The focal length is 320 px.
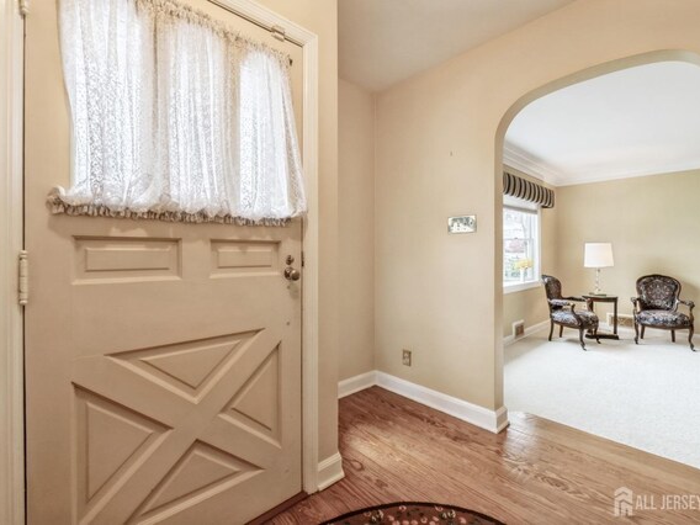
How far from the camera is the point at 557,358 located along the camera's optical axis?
3.80 meters

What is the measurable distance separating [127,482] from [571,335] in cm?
551

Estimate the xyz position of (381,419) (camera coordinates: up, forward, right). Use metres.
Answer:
(-1.12, 2.30, 0.22)

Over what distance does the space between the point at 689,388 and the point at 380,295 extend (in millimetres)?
2899

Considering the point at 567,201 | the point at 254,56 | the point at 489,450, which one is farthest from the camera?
the point at 567,201

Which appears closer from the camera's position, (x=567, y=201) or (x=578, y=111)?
(x=578, y=111)

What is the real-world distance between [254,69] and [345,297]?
177 centimetres

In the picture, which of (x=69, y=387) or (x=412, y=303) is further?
(x=412, y=303)

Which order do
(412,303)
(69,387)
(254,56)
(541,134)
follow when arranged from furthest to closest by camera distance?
(541,134), (412,303), (254,56), (69,387)

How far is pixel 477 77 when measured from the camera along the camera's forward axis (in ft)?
7.31

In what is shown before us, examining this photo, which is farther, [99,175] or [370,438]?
[370,438]

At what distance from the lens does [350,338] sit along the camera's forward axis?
2732 millimetres

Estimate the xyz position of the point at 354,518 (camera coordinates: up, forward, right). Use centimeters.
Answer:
(-112, 143, 2)

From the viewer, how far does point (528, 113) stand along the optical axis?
126 inches

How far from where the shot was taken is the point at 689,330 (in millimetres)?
4242

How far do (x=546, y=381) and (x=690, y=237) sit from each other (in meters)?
3.65

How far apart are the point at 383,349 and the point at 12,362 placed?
2.38 metres

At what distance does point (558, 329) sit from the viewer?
16.8 feet

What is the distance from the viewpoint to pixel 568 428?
220cm

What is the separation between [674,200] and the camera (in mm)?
4712

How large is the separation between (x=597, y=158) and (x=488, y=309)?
386 centimetres

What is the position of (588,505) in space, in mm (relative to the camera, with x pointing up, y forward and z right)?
(-1130, 1505, 1106)

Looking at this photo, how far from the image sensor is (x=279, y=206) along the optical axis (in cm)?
142
